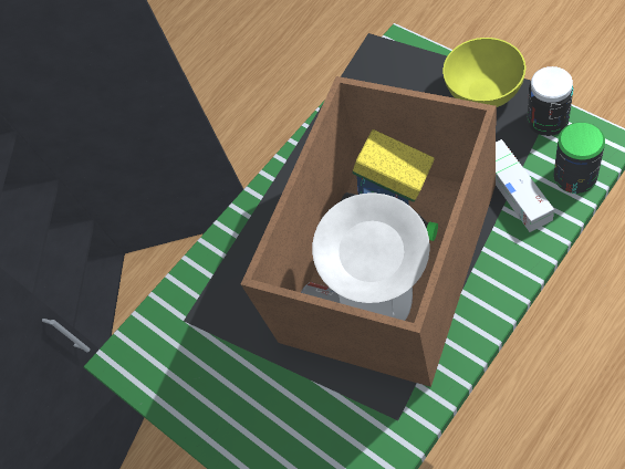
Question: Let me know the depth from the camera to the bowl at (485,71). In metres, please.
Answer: 1.5

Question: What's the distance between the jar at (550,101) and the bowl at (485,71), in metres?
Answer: 0.2

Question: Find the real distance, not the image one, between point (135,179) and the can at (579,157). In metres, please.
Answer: 1.4

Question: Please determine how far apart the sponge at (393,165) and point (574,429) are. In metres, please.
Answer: 1.1

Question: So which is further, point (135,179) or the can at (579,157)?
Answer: point (135,179)

